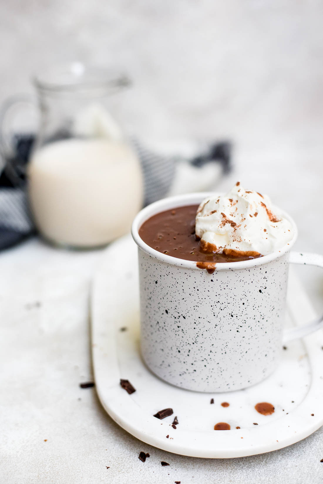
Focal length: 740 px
depth at the hot chocolate near (219, 229) (metres) = 0.383
estimated depth of the white mug rim near (192, 264) (metres) = 0.364
point (240, 196) depth estimate (metres) = 0.387
point (176, 264) z distance from camera (metres) = 0.368
viewer distance to point (273, 344) (metres) = 0.398
point (175, 293) camera distance (metres) = 0.379
